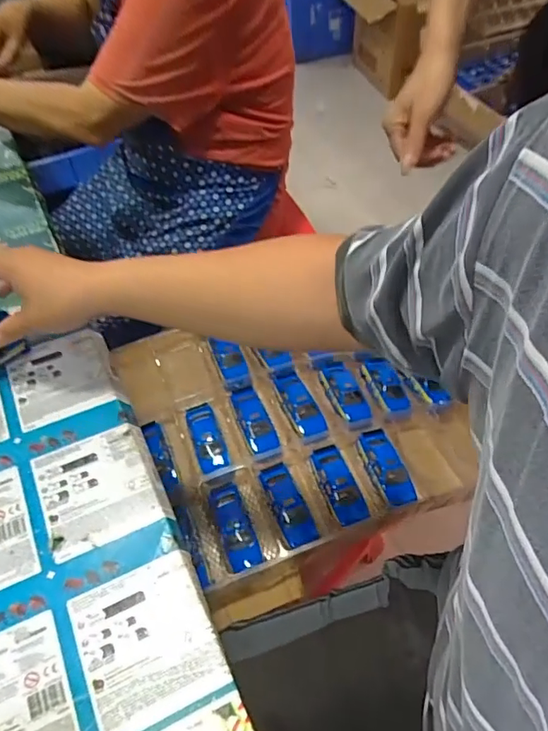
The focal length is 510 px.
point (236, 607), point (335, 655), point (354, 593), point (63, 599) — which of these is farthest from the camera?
point (236, 607)

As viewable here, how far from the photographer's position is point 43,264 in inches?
19.14

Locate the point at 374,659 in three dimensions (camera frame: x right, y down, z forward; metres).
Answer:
(0.090, 0.264, 0.447)

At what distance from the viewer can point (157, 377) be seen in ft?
3.027

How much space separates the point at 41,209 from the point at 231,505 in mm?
538

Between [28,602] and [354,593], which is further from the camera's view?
[354,593]

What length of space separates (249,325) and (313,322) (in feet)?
0.189

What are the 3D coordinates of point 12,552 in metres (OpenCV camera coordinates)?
(-0.224, 0.161, 0.426)

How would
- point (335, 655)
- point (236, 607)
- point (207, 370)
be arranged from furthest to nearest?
point (207, 370) → point (236, 607) → point (335, 655)

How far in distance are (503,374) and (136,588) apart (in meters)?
0.326

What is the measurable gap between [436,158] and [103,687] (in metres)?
0.665

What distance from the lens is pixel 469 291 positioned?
27.5cm

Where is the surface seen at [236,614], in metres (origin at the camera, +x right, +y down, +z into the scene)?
(-0.051, 0.338, 0.674)

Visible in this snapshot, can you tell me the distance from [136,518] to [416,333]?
0.287 m

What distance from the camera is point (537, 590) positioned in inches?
8.38

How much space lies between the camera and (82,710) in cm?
35.3

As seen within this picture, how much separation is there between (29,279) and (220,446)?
426 millimetres

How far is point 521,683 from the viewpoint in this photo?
23.1cm

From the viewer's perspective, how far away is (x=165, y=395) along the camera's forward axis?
0.904 meters

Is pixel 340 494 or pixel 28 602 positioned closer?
pixel 28 602

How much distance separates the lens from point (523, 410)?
22.2cm

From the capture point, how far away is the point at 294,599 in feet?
2.281
